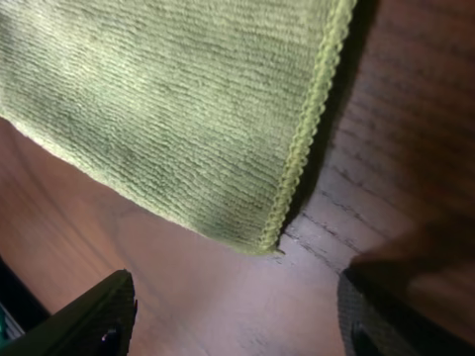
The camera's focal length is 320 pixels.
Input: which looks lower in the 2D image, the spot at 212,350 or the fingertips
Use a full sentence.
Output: In the 2D image, the spot at 212,350 appears lower than the fingertips.
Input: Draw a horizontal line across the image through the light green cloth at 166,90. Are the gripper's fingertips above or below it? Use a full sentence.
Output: The gripper's fingertips appear below the light green cloth at 166,90 in the image.
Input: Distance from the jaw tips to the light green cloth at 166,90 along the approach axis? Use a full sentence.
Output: The remaining forward travel before the fingers are even with the light green cloth at 166,90 is 37mm.
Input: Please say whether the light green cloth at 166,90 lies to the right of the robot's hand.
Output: no
